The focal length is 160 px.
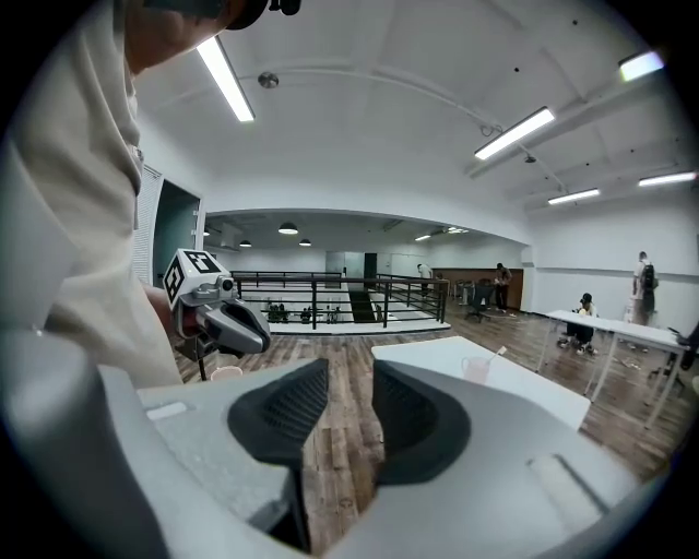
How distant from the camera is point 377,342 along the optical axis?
2489 millimetres

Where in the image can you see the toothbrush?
(497, 353)

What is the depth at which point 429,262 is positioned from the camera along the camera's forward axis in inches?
247.73

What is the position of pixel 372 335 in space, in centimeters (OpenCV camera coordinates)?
(36.7, 101.7, 274.1)

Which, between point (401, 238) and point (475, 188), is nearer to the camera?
point (475, 188)

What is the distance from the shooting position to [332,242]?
6.307 meters

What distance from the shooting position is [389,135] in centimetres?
248.1

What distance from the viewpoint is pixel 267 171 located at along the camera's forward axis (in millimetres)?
2333

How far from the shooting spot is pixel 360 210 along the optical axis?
2623 mm

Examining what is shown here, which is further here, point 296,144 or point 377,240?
point 377,240

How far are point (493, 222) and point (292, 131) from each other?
4.637 m

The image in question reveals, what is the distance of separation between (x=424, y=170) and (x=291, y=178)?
8.078ft

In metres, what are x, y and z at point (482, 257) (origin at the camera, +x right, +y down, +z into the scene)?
(4.833, -0.741, 5.144)

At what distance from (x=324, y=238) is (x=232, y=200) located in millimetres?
4093

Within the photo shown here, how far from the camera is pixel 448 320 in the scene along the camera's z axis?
361.7cm

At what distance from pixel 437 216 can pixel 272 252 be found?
5.944m

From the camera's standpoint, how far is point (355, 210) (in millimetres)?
2609

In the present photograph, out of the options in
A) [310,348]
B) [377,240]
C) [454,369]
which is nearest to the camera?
[454,369]

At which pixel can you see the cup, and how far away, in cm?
[476, 369], 43.6 cm
